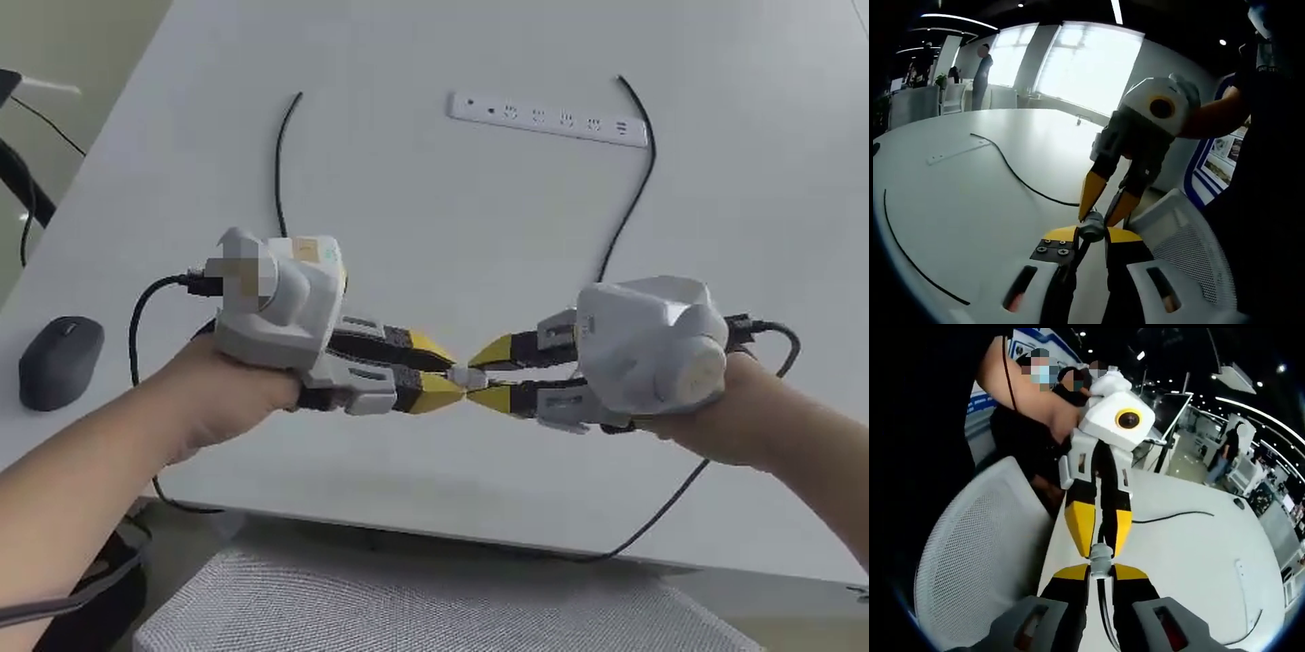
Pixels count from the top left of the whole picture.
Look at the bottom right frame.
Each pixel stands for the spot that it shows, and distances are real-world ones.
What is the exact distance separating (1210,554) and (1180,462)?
10.485 feet

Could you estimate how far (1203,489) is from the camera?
22.61 inches

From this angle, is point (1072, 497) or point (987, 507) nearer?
point (1072, 497)

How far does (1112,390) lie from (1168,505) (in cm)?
42.4

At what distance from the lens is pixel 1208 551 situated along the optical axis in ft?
1.000

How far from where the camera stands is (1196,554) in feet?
0.977

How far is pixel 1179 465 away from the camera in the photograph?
2.721 metres

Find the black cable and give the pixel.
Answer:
[1104, 607]

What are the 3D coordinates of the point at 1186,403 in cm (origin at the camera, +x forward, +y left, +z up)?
(36.9, -33.9, 34.7)

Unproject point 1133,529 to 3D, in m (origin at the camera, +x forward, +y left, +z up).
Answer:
(0.347, -0.095, -0.085)

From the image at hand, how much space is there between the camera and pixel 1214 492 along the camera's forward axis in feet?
1.920

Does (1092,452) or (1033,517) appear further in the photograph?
(1033,517)

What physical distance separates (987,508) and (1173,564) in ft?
1.386

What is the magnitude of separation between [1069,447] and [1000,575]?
10.40 inches

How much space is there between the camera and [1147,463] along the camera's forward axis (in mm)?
1968

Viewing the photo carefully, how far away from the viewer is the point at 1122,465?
168 millimetres

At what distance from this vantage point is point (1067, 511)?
0.414ft

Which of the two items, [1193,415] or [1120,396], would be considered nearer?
[1120,396]
